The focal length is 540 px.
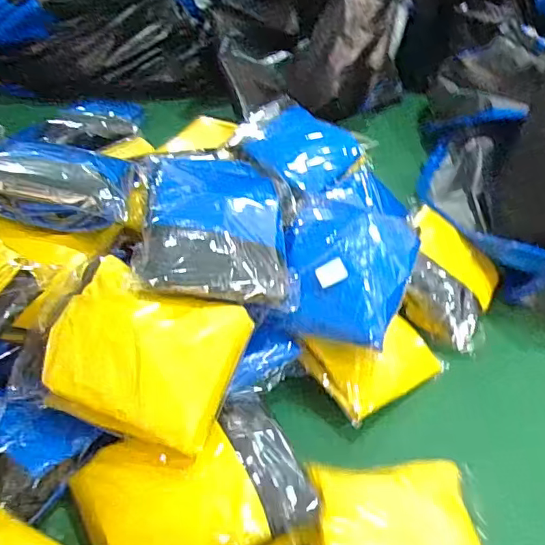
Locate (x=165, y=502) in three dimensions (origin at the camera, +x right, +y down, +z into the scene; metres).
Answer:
(-0.119, 0.256, 0.603)

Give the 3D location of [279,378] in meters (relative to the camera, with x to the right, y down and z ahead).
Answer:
(0.010, 0.145, 0.746)

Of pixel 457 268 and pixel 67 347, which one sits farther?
pixel 457 268

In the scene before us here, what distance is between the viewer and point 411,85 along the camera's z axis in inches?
65.27

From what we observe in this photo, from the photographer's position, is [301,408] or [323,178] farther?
[323,178]

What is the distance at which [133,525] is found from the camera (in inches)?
23.24

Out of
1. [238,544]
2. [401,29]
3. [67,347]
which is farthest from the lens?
[401,29]

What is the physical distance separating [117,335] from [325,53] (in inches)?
36.90

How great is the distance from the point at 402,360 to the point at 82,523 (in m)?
0.476

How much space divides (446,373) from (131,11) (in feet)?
4.517

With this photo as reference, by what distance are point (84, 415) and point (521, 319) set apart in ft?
2.389

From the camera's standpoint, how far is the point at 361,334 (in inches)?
28.56

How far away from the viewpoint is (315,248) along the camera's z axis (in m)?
0.811

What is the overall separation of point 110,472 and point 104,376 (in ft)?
0.359

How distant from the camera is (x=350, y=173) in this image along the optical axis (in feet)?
3.668

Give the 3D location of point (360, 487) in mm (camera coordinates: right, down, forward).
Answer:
(101, 246, 620)

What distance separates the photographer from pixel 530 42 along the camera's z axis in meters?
1.198

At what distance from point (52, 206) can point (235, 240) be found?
0.949 feet

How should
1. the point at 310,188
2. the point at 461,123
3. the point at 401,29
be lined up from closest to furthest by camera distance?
the point at 310,188 < the point at 461,123 < the point at 401,29

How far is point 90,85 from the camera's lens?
5.364 feet

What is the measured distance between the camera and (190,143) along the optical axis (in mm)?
1630

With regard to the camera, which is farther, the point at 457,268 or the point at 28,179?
the point at 457,268

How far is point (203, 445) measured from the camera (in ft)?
2.059
